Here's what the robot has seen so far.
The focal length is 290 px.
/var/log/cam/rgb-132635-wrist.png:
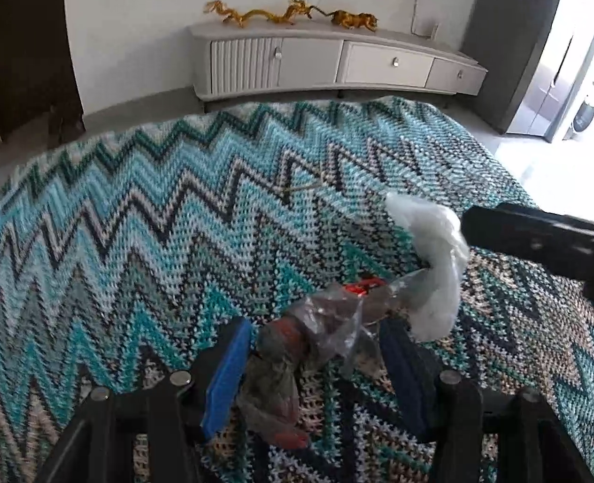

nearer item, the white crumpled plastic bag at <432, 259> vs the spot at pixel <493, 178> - The white crumpled plastic bag at <432, 259>.
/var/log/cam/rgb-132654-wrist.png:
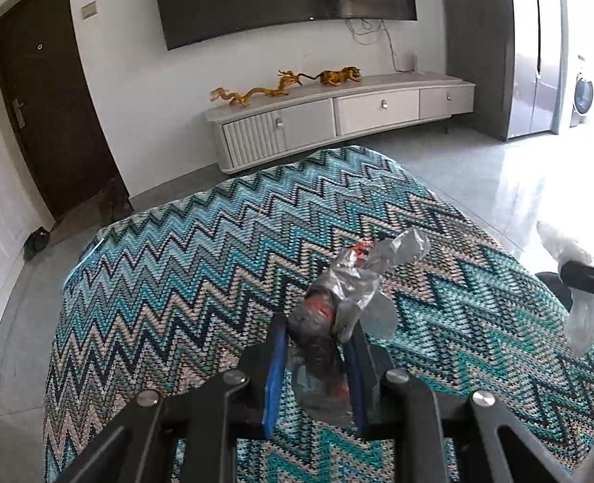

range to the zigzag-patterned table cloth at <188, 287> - 327 millimetres.
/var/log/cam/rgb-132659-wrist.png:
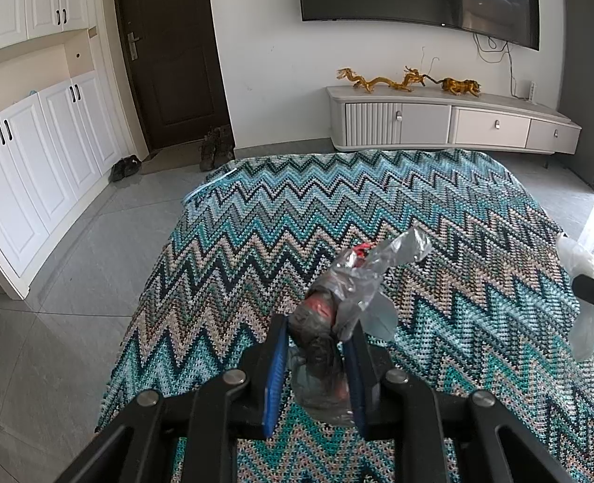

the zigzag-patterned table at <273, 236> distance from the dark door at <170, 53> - 2264 millimetres.
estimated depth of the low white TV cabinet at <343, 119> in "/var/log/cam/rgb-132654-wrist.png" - 1447 millimetres.
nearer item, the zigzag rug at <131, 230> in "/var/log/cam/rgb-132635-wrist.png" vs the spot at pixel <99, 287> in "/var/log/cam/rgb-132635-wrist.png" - The spot at pixel <99, 287> in "/var/log/cam/rgb-132635-wrist.png".
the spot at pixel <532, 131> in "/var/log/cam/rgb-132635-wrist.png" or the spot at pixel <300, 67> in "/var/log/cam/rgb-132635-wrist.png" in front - The spot at pixel <300, 67> in "/var/log/cam/rgb-132635-wrist.png".
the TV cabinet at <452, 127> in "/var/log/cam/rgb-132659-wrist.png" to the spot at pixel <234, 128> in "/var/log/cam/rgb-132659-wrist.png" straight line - 1271 millimetres.
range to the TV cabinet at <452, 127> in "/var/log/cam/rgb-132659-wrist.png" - 1311 millimetres.
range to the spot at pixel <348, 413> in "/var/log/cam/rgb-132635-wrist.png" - 117 millimetres.
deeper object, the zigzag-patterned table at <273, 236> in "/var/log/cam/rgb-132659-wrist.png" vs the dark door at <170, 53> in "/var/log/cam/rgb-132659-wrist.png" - The dark door.
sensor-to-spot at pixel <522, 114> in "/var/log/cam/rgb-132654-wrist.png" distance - 1470 millimetres.
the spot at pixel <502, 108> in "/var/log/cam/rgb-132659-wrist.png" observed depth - 1200 millimetres.
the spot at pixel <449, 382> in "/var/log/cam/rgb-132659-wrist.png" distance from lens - 195 millimetres.
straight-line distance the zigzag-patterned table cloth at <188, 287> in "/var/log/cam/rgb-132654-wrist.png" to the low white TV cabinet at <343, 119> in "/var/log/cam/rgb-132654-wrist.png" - 1384 millimetres.
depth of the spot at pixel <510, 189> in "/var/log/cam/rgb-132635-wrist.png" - 249 millimetres.
